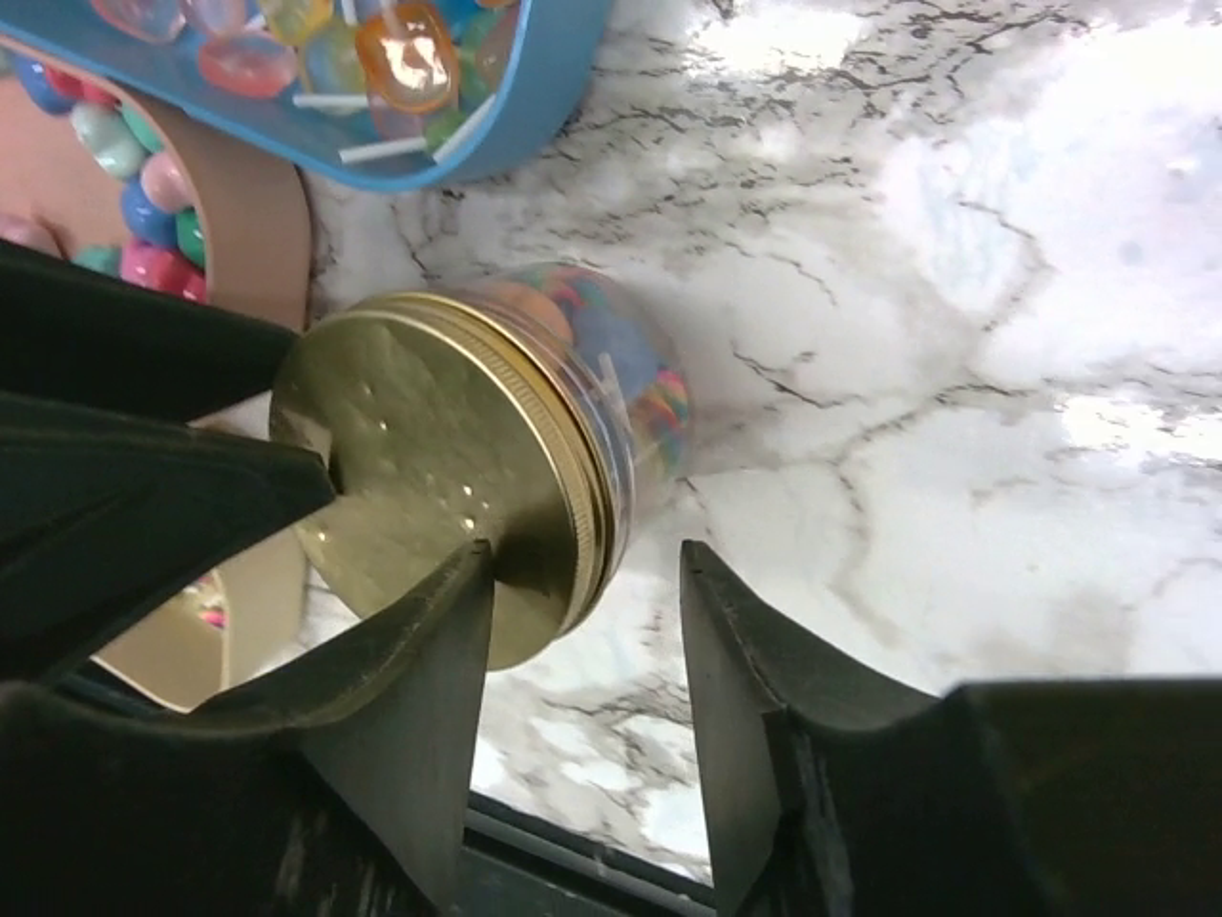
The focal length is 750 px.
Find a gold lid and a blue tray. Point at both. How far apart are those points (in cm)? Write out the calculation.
Gold lid: pixel (451, 444), depth ~ 14.5 cm
Blue tray: pixel (558, 29), depth ~ 14.5 cm
Gap across the image ~ 8.3 cm
Depth gap = 14.5 - 14.5 = 0.0 cm
Distance = sqrt(gap across the image**2 + depth gap**2) = sqrt(8.3**2 + 0.0**2) = 8.3 cm
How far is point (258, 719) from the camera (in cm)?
6.7
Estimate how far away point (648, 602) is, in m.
0.230
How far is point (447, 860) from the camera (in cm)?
10.8
